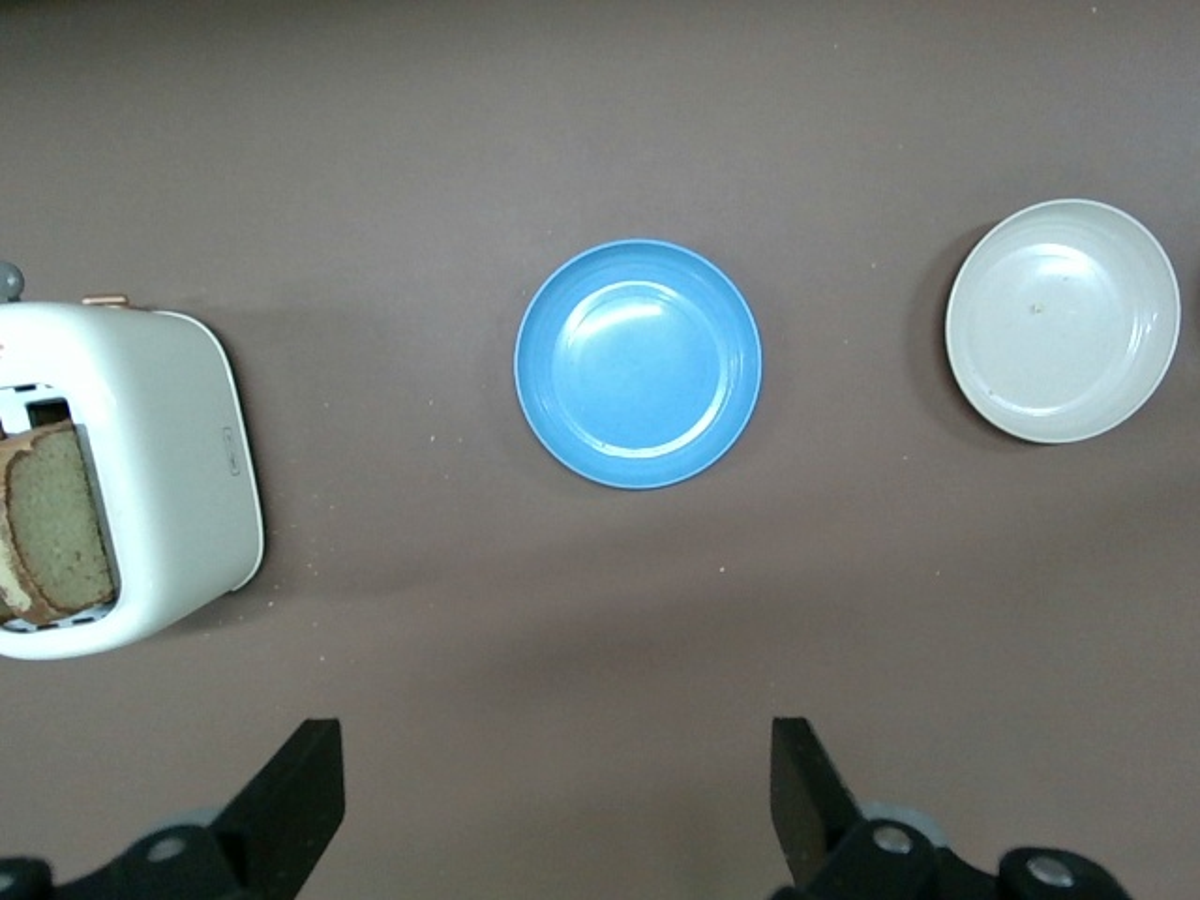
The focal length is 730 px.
Turning the camera which way, right or left, would succeed in moving the white toaster toward the centre of the frame?
Answer: left
Nudging the white toaster so it sits further from the image's vertical centre line means moving it which way, right or left?
Answer: left
